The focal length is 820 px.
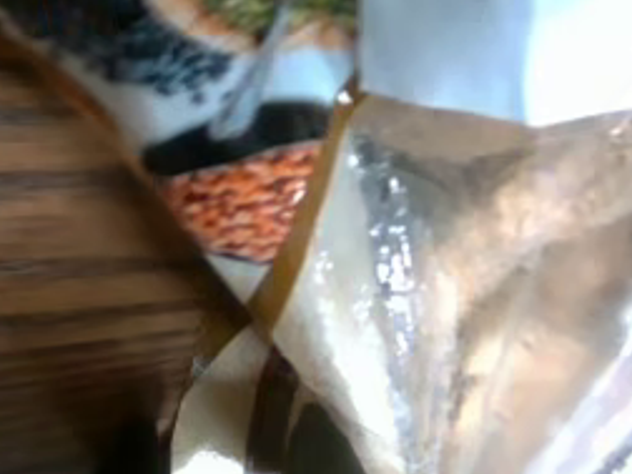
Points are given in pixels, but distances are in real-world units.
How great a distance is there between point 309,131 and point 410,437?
0.04 m

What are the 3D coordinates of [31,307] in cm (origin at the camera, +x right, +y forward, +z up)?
(-2.8, 7.7, -0.7)

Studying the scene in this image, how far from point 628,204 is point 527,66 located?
0.102 ft

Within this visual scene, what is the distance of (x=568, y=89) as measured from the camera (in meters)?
0.07

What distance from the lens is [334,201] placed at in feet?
0.24

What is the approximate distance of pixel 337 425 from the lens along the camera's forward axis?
86 mm

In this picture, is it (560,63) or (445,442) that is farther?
(445,442)

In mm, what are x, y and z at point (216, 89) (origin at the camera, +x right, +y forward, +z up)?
(-7, 60, 11)

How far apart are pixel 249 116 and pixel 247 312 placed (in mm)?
30

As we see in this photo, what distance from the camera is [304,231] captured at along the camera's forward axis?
0.07 metres

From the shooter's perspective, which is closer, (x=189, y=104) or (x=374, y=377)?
(x=189, y=104)

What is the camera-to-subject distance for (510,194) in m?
0.08

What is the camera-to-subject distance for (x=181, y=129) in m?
0.06

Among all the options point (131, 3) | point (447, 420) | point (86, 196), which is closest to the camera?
point (131, 3)

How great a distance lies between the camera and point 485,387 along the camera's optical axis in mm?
97

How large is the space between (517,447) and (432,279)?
0.03 metres

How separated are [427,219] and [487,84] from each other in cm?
2.1

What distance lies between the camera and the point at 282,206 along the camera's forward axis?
7.2cm

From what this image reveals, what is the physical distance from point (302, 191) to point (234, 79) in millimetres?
15

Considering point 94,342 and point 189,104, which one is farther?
point 94,342

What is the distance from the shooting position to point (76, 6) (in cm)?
5.3

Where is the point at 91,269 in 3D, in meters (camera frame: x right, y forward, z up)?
(-0.022, 0.079, -0.003)

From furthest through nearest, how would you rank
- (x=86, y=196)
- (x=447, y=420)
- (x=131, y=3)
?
(x=447, y=420) → (x=86, y=196) → (x=131, y=3)
